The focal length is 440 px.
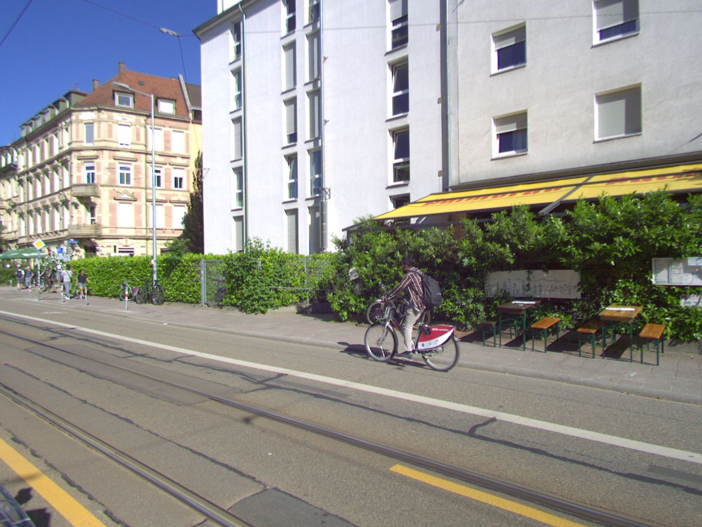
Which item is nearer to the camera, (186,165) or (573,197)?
(573,197)

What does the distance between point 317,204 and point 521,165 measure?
9434mm

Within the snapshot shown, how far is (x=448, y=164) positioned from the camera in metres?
16.4

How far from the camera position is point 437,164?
1691cm

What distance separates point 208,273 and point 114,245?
27.2 m

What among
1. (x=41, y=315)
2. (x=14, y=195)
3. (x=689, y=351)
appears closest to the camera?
(x=689, y=351)

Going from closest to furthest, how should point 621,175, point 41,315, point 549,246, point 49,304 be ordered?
1. point 549,246
2. point 621,175
3. point 41,315
4. point 49,304

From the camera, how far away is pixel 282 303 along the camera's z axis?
15.5 meters

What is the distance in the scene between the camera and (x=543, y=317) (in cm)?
889

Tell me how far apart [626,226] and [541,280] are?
6.04ft

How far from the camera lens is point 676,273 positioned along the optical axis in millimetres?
7679

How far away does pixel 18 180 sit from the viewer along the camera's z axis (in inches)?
1927

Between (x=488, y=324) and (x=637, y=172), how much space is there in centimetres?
564

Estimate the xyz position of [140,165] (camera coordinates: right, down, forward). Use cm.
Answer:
(-1957, -881, 4065)

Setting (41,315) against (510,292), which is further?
(41,315)

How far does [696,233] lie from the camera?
739cm

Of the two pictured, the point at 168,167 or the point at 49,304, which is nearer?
the point at 49,304

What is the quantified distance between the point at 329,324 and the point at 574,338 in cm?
553

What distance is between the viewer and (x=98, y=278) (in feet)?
73.3

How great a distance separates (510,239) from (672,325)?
10.3 ft

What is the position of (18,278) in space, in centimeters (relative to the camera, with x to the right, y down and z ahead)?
(-2482, 106, 3252)

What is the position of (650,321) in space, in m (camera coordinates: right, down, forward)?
(5.20, 0.98, 7.89)

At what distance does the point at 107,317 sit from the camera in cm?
1399
